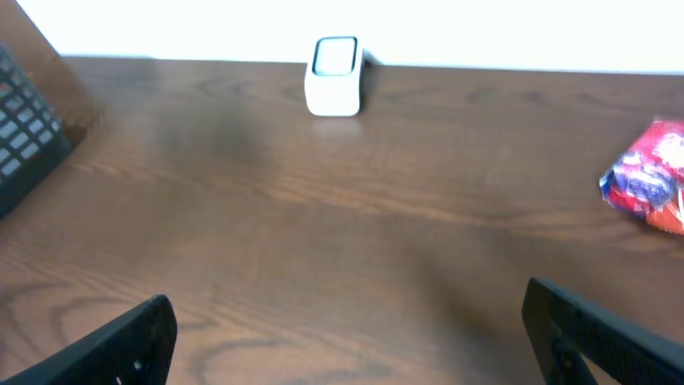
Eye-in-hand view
> In the approach direction, what's the distance between the fingertips and the red snack packet?
A. 22.7 inches B. 10.6 inches
B
> How far left or right should I steer the arm to line up with the red snack packet?
A. 12.7 inches right B. 12.7 inches left
A
